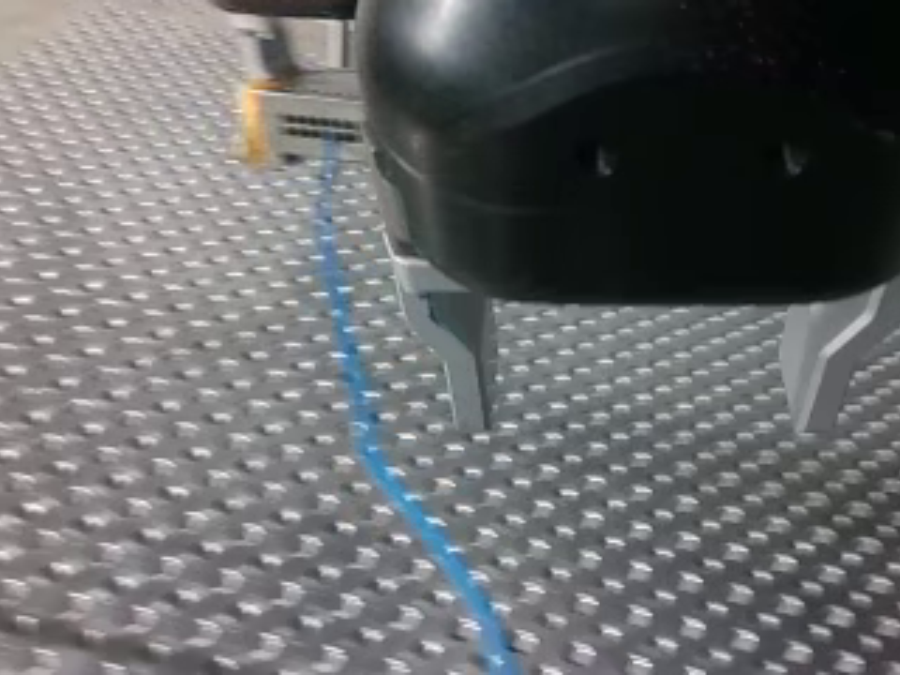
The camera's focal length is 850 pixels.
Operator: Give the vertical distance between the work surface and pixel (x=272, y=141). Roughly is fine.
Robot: 12cm
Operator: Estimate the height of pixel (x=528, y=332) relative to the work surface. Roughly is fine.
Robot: 0cm
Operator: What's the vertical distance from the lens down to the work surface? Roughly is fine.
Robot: 26cm
